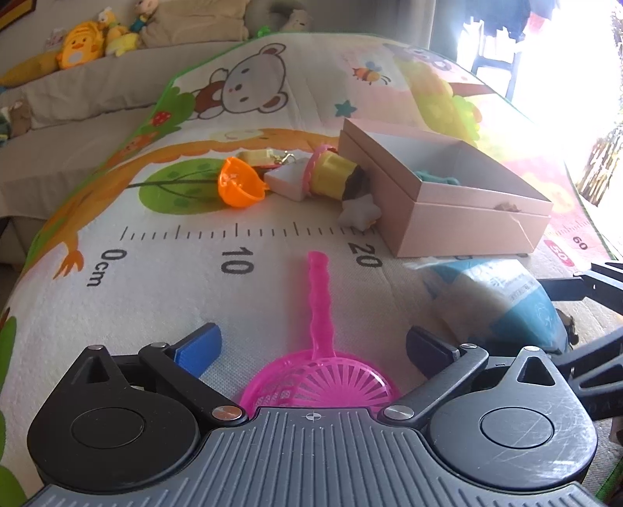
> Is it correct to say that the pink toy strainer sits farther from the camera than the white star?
No.
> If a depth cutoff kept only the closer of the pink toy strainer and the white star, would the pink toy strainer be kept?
Yes.
